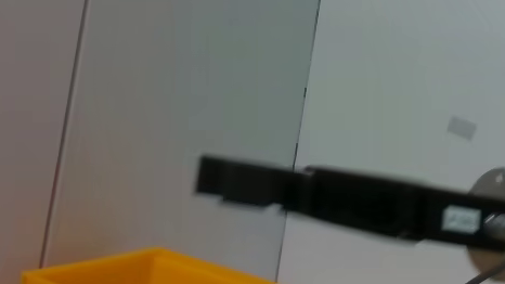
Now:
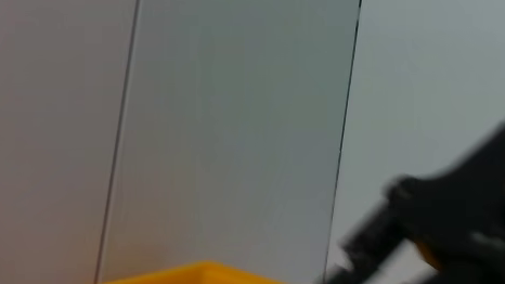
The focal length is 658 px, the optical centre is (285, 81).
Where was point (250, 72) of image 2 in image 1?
[207, 60]
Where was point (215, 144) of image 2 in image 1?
[168, 131]
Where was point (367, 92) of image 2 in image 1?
[325, 85]
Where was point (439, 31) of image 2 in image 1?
[396, 27]
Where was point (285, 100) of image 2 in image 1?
[242, 90]
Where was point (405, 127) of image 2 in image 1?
[361, 120]
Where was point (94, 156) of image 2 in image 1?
[42, 139]
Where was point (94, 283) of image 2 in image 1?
[40, 267]
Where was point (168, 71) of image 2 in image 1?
[121, 55]
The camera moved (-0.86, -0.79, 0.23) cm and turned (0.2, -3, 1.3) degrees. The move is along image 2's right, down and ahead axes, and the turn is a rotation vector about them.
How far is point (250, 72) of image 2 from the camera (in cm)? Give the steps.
Match in image 1: (207, 60)
Lens distortion: small
Without the rotation = (207, 60) rotated by (-0.2, 3, -1.3) degrees = (241, 64)
Disparity in x = 241 − 250 = -9 px, too small to triangulate
Depth by eye ≈ 62.7 cm
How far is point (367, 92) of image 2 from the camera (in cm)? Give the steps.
Match in image 1: (325, 85)
Lens distortion: small
Without the rotation = (325, 85) rotated by (-0.2, 3, -1.3) degrees = (360, 86)
Disparity in x = 360 − 367 = -7 px, too small to triangulate
Depth by eye ≈ 82.0 cm
